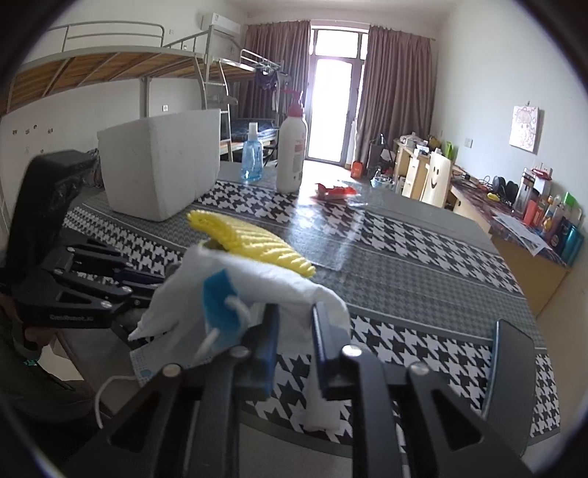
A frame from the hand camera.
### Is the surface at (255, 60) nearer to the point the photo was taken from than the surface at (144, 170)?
no

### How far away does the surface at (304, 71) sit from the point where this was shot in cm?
286.5 cm

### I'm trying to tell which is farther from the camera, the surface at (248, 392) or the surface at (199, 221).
the surface at (199, 221)

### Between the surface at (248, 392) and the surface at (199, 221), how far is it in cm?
11.1 cm

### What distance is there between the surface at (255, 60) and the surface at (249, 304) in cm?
328.2 cm

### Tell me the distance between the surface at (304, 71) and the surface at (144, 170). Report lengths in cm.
389.0 cm

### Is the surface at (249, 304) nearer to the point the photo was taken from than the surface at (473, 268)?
yes

